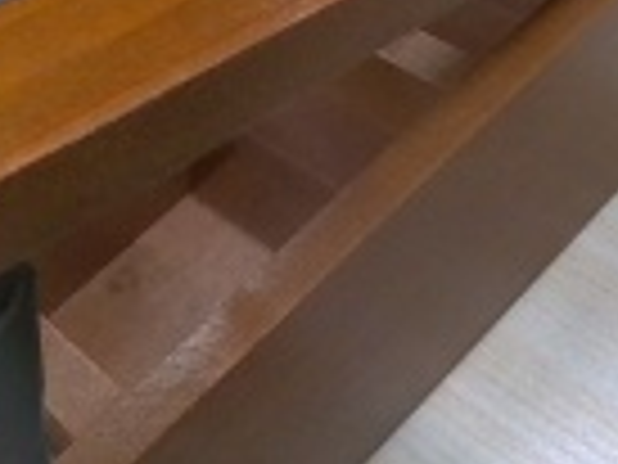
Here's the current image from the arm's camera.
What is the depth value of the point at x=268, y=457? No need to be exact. The depth is 13 cm.
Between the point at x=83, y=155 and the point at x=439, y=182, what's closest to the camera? the point at x=83, y=155
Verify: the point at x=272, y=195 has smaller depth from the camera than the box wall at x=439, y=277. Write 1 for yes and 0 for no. 0
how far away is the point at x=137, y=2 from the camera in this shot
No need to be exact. 9 cm from the camera.
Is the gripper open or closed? It cannot be determined, as only one dark part that may belong to the gripper is visible at the left edge.
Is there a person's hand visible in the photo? No, there is not.
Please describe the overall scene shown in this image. The image shows a brown wooden piece of furniture with a long, partly open compartment resembling a drawer, which is divided into sections. An orange-brown wooden surface lies at the upper left, and a pale, lightly streaked surface is visible at the lower right. A dark object intrudes at the left edge, and the image is somewhat blurred.
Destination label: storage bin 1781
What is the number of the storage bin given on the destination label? 1781
